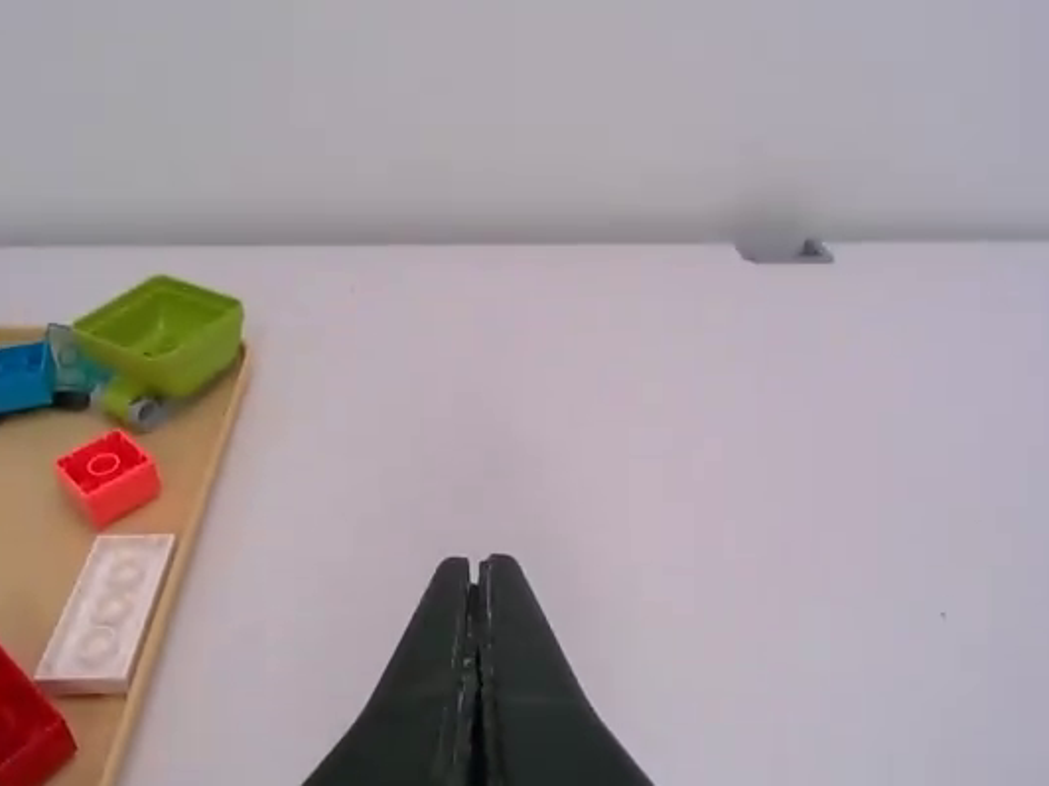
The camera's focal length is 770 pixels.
1. How long is the block at pixel (99, 637), as best you can tell, in cm? Reply in plain English.
close to 6.3 centimeters
2. What depth would a depth sensor at the camera report for the block at pixel (99, 637), in cm? Reply in plain English.
27.9 centimeters, roughly.
